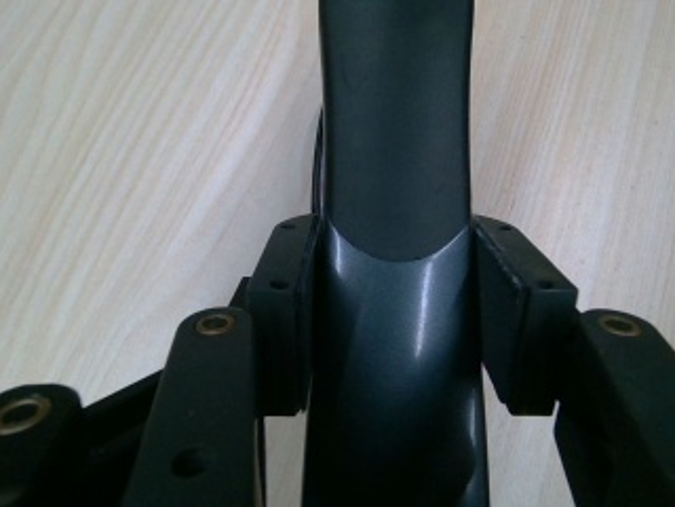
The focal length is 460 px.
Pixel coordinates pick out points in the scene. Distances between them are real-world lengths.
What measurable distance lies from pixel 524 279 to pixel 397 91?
46mm

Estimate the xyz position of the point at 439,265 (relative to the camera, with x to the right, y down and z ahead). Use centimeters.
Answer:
(2.1, 0.2, 9.5)

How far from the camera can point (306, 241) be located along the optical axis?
0.098m

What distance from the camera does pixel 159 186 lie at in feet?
0.640

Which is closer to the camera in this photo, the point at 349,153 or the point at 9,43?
the point at 349,153

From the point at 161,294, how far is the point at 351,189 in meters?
0.113

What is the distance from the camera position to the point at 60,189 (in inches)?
7.75

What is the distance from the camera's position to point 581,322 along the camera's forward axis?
0.072 metres

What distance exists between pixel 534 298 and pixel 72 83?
222mm

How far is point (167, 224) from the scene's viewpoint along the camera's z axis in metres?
0.190

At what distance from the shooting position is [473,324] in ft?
0.312

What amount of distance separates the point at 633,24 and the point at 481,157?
10.6 centimetres

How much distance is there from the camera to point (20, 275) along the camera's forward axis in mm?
186

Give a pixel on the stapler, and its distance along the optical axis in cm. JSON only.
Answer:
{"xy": [395, 127], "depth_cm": 9.5}

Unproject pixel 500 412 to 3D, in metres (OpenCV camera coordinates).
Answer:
(0.059, 0.058, 0.163)

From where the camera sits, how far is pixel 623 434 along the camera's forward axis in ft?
0.180

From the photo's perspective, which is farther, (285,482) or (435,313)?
(285,482)

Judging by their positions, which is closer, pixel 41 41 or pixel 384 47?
pixel 384 47
